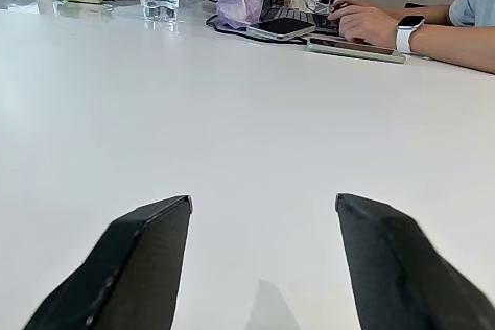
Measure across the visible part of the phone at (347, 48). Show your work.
Actual size: about 16.4 cm
Edges: (308, 43), (404, 57)
Apparent size = sqrt((404 - 308)^2 + (57 - 43)^2) = 97 px
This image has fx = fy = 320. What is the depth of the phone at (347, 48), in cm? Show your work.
Distance = focal length * actual size / apparent size = 320 * 16.4 / 97 = 54.1 cm
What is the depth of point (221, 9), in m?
0.604
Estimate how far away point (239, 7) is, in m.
0.600
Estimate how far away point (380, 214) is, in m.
0.076
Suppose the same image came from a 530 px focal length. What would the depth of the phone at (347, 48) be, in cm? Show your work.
Distance = focal length * actual size / apparent size = 530 * 16.4 / 97 = 89.6 cm
